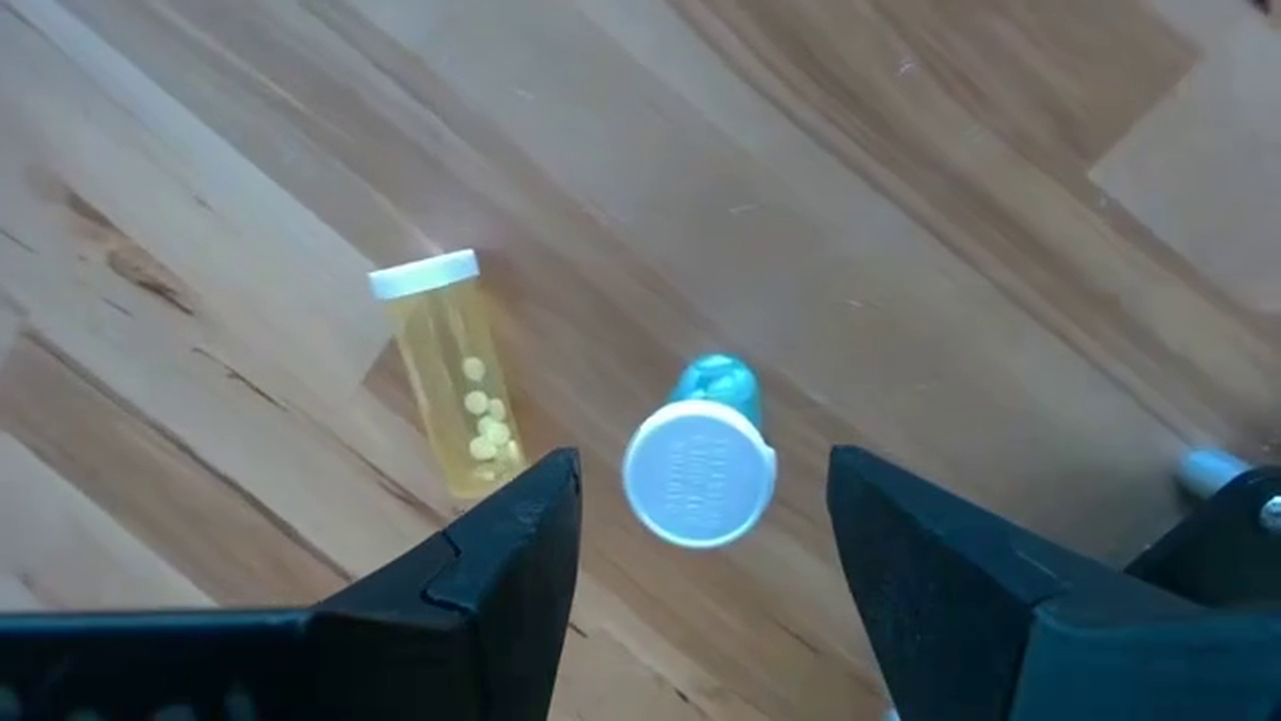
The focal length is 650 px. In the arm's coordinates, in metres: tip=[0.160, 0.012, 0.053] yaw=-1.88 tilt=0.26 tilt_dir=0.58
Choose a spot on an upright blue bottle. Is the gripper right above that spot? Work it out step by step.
Upright blue bottle: at (699, 465)
Spot straight below the gripper: (717, 472)
Error right in the image: about -0.003 m
Error up in the image: about 0.001 m
Image right, in the arm's axes = (cos(yaw), sin(yaw)) = (cos(-1.88), sin(-1.88)) = (-0.304, -0.953)
Image up, in the arm's axes = (-sin(yaw), cos(yaw)) = (0.953, -0.304)
Move = error right * image right + error up * image up = -0.003 * (-0.304, -0.953) + 0.001 * (0.953, -0.304) = (0.002, 0.003) m
New position = tip + move = (0.160, 0.012) + (0.002, 0.003) = (0.162, 0.015) m
Distance to move = sqrt(0.002^2 + 0.003^2) = 0.004 m
Lined up (within 0.02 m)? 0.004 < 0.02, so yes
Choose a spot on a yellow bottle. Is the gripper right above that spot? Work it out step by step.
Yellow bottle: at (451, 381)
Spot straight below the gripper: (717, 472)
Error right in the image: about -0.083 m
Error up in the image: about -0.001 m
Image right, in the arm's axes = (cos(yaw), sin(yaw)) = (cos(-1.88), sin(-1.88)) = (-0.304, -0.953)
Image up, in the arm's axes = (-sin(yaw), cos(yaw)) = (0.953, -0.304)
Move = error right * image right + error up * image up = -0.083 * (-0.304, -0.953) + (-0.001) * (0.953, -0.304) = (0.024, 0.079) m
New position = tip + move = (0.160, 0.012) + (0.024, 0.079) = (0.184, 0.091) m
Distance to move = sqrt(0.024^2 + 0.079^2) = 0.083 m
Lined up (within 0.02 m)? 0.083 >= 0.02, so no
